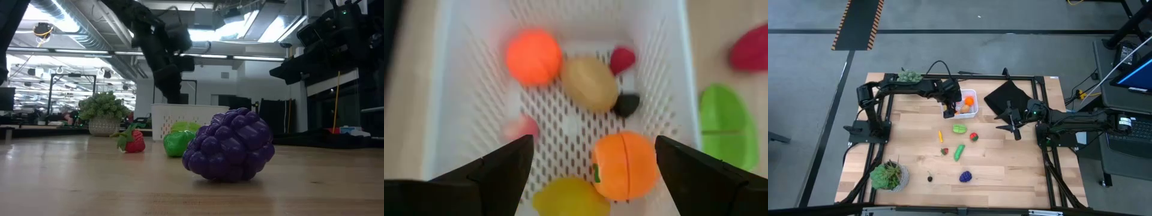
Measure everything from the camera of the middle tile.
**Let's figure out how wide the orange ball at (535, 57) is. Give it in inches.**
approximately 1.8 in

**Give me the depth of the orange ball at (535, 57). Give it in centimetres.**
approximately 15.8 cm

